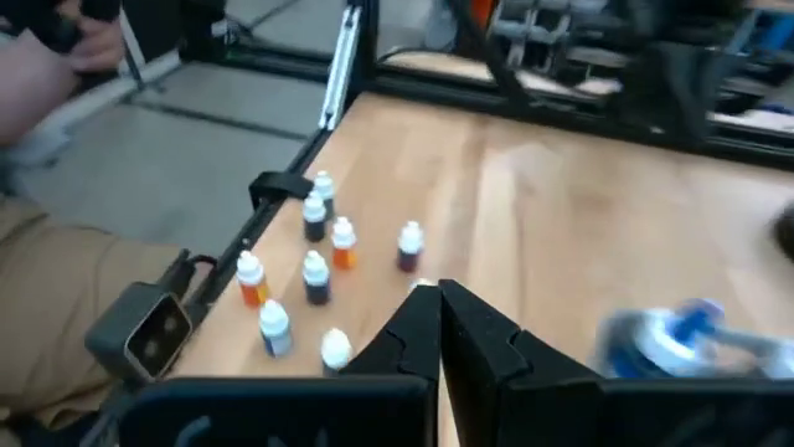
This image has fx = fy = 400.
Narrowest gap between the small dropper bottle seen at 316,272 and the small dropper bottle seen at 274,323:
1.3 inches
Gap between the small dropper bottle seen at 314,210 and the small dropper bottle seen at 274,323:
3.8 inches
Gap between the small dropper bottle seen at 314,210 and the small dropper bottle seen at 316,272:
2.2 inches
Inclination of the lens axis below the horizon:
44 degrees
